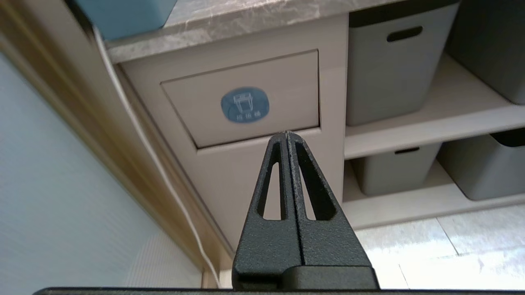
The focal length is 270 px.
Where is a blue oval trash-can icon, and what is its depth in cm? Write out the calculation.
Position in the image: (245, 103)
Endpoints: (221, 108), (269, 101)
Apparent size = sqrt((269 - 221)^2 + (108 - 101)^2) = 49 px
Real size ≈ 10.0 cm
Distance = focal length * real size / apparent size = 270 * 10.0 / 49 = 55.1 cm
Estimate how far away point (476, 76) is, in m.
0.824
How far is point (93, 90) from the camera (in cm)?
45.4
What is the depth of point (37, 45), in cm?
37.5
